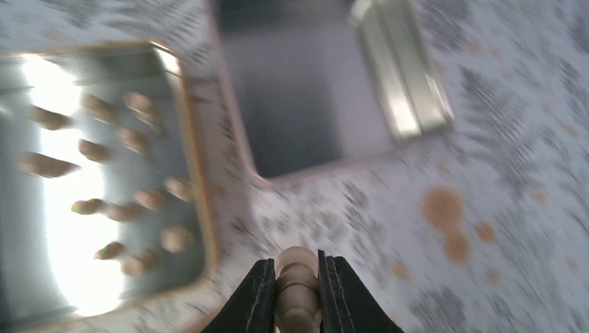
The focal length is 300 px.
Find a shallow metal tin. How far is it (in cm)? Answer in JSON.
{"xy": [60, 286], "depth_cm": 22.8}
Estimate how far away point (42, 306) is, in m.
0.22
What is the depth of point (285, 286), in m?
0.09
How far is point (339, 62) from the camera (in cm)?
30.7
